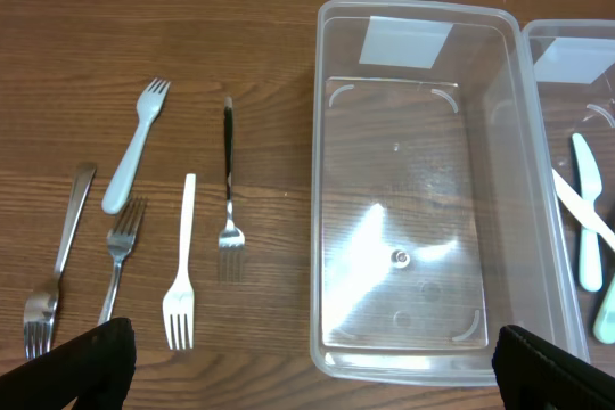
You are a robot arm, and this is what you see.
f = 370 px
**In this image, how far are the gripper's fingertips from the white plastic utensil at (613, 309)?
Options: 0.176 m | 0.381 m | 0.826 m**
0.381 m

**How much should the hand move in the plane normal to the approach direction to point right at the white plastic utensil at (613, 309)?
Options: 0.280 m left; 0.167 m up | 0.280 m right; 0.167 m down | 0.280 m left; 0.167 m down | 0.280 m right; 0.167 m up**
0.280 m right; 0.167 m down

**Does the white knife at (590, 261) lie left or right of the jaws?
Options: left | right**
right

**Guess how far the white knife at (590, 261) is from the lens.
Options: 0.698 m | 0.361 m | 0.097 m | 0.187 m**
0.361 m

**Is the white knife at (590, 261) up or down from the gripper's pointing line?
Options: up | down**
down

